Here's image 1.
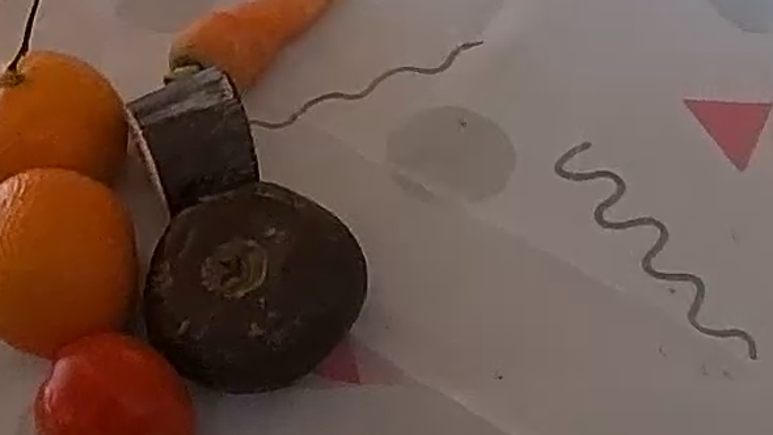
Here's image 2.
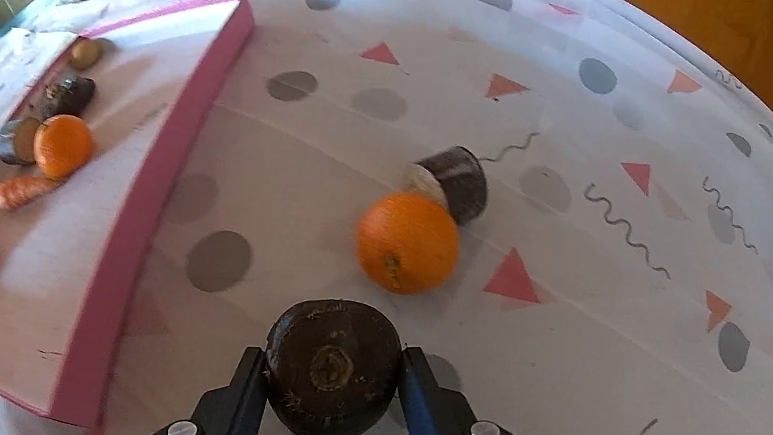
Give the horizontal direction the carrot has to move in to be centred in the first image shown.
right
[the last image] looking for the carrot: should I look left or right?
left
